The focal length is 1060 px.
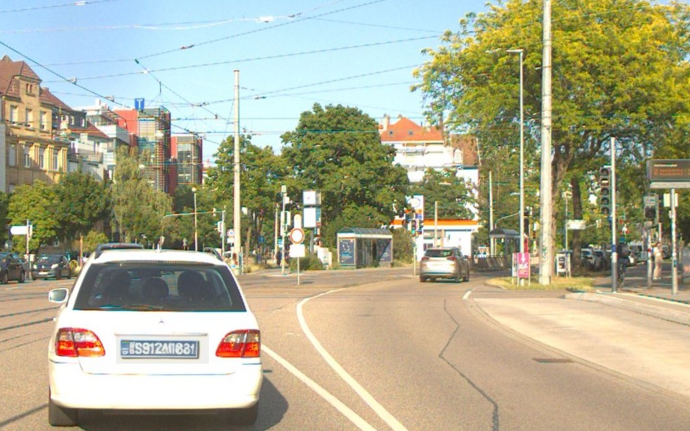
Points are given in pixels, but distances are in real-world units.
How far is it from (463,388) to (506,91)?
35003 millimetres

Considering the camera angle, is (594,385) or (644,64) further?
(644,64)

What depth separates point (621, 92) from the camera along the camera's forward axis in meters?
45.2

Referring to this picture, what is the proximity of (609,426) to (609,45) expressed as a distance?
127ft

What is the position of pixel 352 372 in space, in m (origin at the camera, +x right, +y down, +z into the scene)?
(0.09, 1.89, 13.42)

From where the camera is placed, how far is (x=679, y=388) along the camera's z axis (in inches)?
479

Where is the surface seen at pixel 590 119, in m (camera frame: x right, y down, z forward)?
(11.15, -4.17, 49.69)

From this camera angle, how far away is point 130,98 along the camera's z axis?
30962 millimetres

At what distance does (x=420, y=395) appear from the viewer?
1137cm

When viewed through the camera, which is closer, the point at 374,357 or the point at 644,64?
the point at 374,357

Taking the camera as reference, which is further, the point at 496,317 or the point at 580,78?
the point at 580,78

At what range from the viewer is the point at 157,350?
25.7ft

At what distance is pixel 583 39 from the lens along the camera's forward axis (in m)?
46.0

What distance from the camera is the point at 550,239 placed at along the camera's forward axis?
50.8 metres

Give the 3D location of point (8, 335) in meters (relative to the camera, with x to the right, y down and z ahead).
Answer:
(-5.70, 1.94, 17.69)

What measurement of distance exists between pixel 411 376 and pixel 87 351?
6191mm

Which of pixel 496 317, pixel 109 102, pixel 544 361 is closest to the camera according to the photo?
pixel 544 361

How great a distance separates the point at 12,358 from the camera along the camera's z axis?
46.4 ft

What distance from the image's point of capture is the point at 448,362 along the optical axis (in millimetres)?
14828

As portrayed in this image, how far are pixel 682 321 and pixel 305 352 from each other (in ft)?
27.5

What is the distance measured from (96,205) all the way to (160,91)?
46.4m

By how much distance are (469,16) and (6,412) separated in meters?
44.1

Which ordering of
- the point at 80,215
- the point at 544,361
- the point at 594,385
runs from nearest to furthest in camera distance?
the point at 594,385 < the point at 544,361 < the point at 80,215
